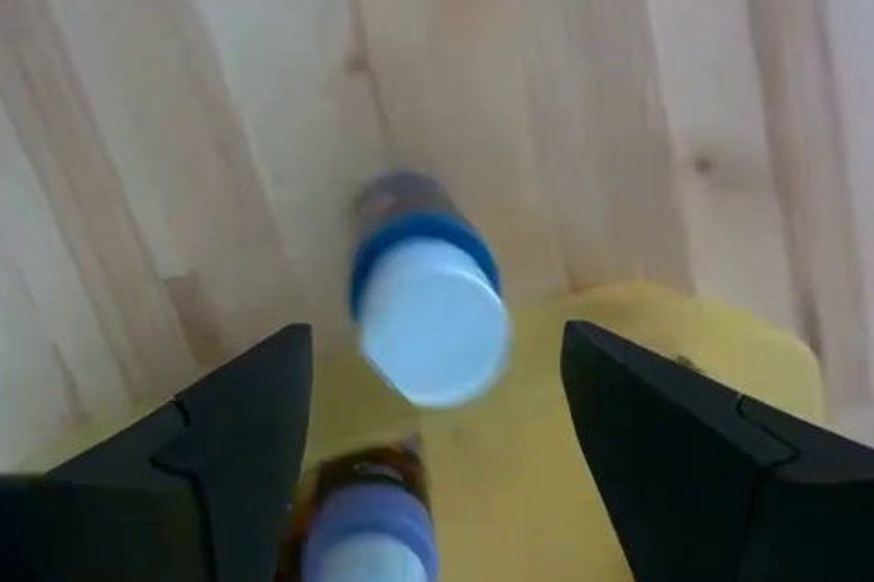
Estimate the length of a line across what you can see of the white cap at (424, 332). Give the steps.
True size ≈ 2.6 cm
Edges: (382, 375), (483, 274)
Size in the image = √((483 - 382)² + (375 - 274)²) = 143 px
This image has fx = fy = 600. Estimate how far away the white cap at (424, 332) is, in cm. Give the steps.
Depth = focal length · true size / size in the image = 600 · 2.6 / 143 = 10.9 cm
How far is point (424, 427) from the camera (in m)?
0.224
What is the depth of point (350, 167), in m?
0.198
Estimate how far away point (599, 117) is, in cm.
19.6
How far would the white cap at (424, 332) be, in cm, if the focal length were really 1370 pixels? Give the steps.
Depth = focal length · true size / size in the image = 1370 · 2.6 / 143 = 24.9 cm
